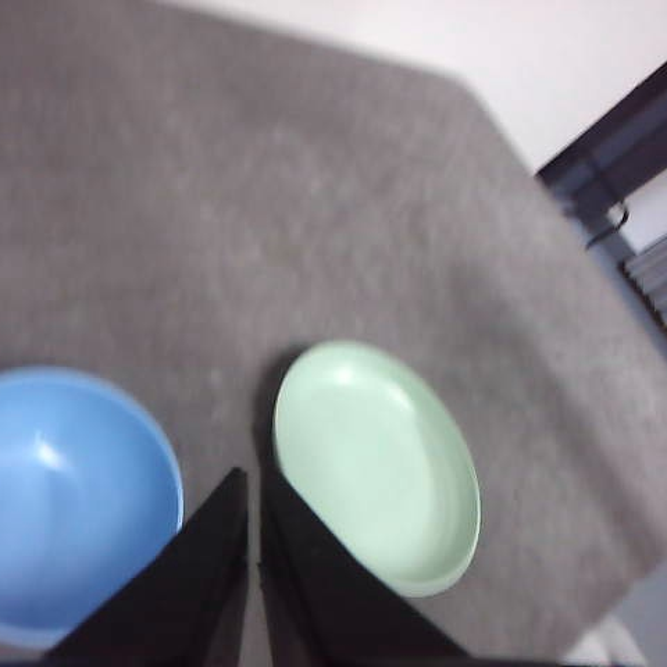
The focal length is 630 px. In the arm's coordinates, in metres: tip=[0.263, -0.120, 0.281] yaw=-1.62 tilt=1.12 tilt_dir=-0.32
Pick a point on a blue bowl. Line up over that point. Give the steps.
Blue bowl: pixel (42, 487)
Spot straight below the gripper: below the picture
Offset right in the picture ≈ -0.002 m
Offset up in the picture ≈ 0.110 m
Picture right, in the arm's axes = (cos(yaw), sin(yaw)) = (cos(-1.62), sin(-1.62)) = (-0.049, -0.999)
Picture up, in the arm's axes = (-sin(yaw), cos(yaw)) = (0.999, -0.049)
Move = offset right × picture right + offset up × picture up = -0.002 × (-0.049, -0.999) + 0.110 × (0.999, -0.049) = (0.110, -0.003) m
Goal = tip + move = (0.263, -0.120) + (0.110, -0.003) = (0.373, -0.123) m
Length of the move = √(0.110² + (-0.003)²) = 0.110 m
Lined up before moving (within 0.02 m)? 0.110 ≥ 0.02, so no
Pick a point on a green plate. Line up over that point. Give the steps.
Green plate: pixel (373, 450)
Spot straight below the gripper: below the picture
Offset right in the picture ≈ 0.251 m
Offset up in the picture ≈ 0.204 m
Picture right, in the arm's axes = (cos(yaw), sin(yaw)) = (cos(-1.62), sin(-1.62)) = (-0.049, -0.999)
Picture up, in the arm's axes = (-sin(yaw), cos(yaw)) = (0.999, -0.049)
Move = offset right × picture right + offset up × picture up = 0.251 × (-0.049, -0.999) + 0.204 × (0.999, -0.049) = (0.191, -0.261) m
Goal = tip + move = (0.263, -0.120) + (0.191, -0.261) = (0.454, -0.381) m
Length of the move = √(0.191² + (-0.261)²) = 0.323 m
Lined up before moving (within 0.02 m)? 0.323 ≥ 0.02, so no
